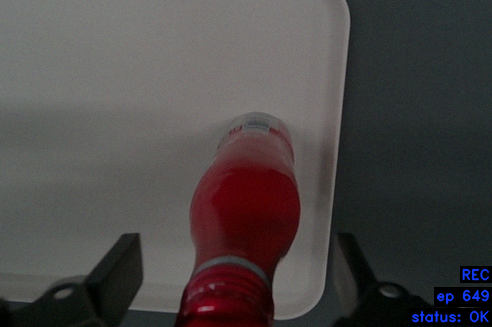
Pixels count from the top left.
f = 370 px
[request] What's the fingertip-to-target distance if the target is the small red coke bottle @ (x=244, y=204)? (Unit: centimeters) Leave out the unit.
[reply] 2.9
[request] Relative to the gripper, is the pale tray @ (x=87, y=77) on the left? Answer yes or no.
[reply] yes
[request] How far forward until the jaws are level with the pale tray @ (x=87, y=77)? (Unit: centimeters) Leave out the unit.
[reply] 13.2
